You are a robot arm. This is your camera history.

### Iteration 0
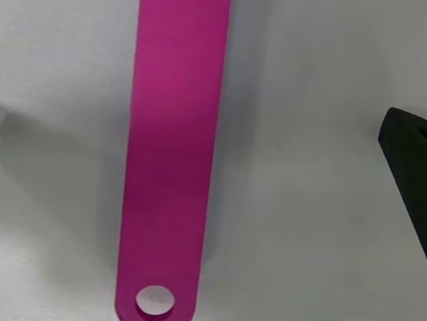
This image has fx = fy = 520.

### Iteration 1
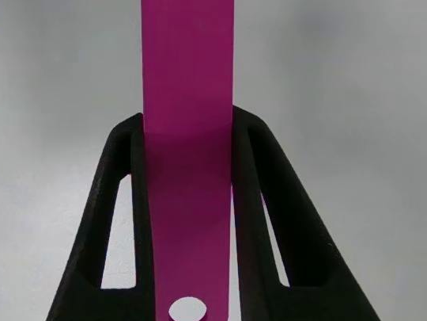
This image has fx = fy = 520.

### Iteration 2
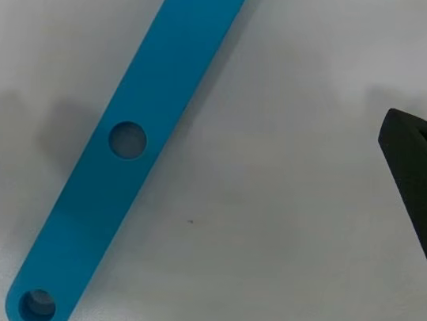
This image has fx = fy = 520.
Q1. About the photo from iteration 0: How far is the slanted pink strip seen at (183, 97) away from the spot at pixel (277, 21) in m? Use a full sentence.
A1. As the crow flies, the slanted pink strip seen at (183, 97) to the spot at pixel (277, 21) is 0.035 m.

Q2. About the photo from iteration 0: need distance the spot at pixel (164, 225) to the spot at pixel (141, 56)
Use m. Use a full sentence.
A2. From the spot at pixel (164, 225) to the spot at pixel (141, 56) it is 0.039 m.

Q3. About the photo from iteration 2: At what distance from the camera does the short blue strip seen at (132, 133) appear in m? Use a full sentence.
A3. The distance from the camera to the short blue strip seen at (132, 133) is 0.138 m.

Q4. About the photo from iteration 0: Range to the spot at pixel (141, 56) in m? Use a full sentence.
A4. The image puts the spot at pixel (141, 56) at a depth of 0.112 m.

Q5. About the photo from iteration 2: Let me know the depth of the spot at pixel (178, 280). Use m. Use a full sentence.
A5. From the lens, the spot at pixel (178, 280) is about 0.147 m away.

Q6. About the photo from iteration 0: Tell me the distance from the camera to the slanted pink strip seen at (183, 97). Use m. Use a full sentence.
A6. The slanted pink strip seen at (183, 97) appears at a camera distance of 0.114 m.

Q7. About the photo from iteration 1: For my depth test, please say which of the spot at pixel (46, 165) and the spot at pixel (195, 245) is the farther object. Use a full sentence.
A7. Of the spot at pixel (46, 165) and the spot at pixel (195, 245), the one with the larger depth is the spot at pixel (46, 165).

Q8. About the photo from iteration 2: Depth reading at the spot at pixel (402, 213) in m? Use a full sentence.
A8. Relative to the camera, the spot at pixel (402, 213) sits at a depth of 0.154 m.

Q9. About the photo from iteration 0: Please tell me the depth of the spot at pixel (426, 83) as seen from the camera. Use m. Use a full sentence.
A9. The spot at pixel (426, 83) appears at a camera distance of 0.138 m.

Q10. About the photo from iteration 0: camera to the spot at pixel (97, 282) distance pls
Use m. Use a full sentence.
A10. The image puts the spot at pixel (97, 282) at a depth of 0.138 m.

